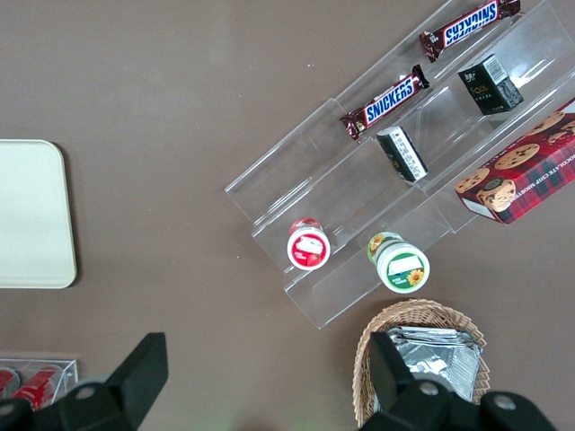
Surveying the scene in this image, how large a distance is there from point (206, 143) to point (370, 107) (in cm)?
26.7

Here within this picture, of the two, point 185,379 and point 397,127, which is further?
point 185,379

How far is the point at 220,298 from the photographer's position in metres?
0.635

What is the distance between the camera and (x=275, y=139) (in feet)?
1.907

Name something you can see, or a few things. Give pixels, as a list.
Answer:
- clear stepped display stand (359, 225)

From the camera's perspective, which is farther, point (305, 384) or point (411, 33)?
point (305, 384)

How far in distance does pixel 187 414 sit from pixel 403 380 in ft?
2.272

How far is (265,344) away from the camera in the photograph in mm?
652

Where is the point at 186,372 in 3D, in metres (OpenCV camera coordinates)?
(-0.196, 0.294, 0.659)

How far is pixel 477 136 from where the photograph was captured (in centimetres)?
56.7

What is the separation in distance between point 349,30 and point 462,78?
194 millimetres

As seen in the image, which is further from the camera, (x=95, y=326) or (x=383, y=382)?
(x=95, y=326)

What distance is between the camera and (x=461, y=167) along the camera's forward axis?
453 millimetres

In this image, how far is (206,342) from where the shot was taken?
25.59 inches

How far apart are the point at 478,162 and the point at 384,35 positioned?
242 millimetres

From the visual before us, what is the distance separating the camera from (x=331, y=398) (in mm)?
669

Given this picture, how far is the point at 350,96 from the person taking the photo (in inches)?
22.22

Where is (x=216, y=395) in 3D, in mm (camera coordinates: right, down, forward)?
(-142, 341, 668)
